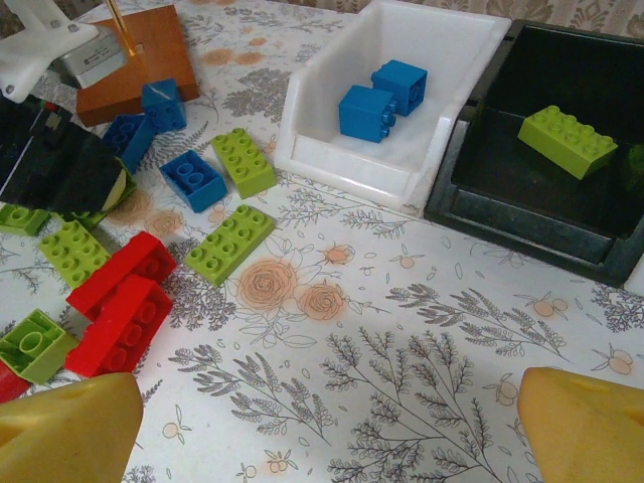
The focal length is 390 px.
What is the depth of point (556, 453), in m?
0.08
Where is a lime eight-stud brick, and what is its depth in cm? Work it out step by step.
Location: (566, 141)
Endpoints: (529, 117), (604, 164)
Span in pixels = sqrt((604 - 529)^2 + (164 - 117)^2) = 89 px
Actual span ≈ 6.7 cm
Depth = focal length * actual span / span in pixels = 390 * 6.7 / 89 = 29.4 cm
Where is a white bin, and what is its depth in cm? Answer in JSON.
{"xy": [303, 121], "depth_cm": 29.8}
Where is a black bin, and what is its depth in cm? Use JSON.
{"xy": [503, 215], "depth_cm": 24.2}
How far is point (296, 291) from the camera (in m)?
0.27
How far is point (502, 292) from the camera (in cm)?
25.4
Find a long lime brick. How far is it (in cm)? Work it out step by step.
Location: (229, 243)
Endpoints: (199, 274), (261, 212)
Span in pixels = sqrt((261 - 199)^2 + (274 - 212)^2) = 88 px
Actual span ≈ 6.3 cm
Depth = focal length * actual span / span in pixels = 390 * 6.3 / 88 = 27.9 cm
